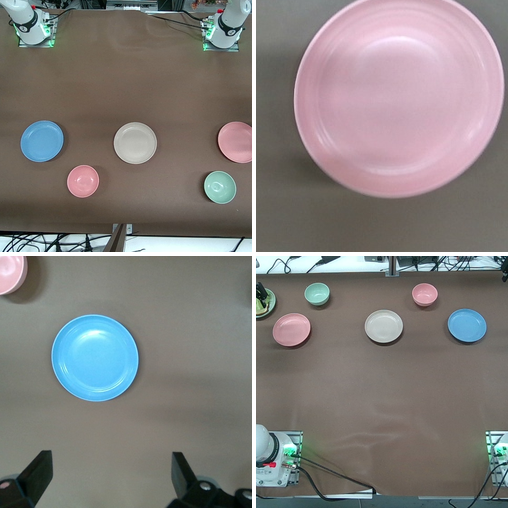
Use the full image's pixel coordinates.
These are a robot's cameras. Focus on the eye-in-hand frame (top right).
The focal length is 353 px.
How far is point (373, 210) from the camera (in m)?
0.411
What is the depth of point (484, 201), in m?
0.405
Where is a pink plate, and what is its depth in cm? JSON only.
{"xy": [399, 94], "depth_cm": 34.9}
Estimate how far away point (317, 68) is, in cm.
32.8
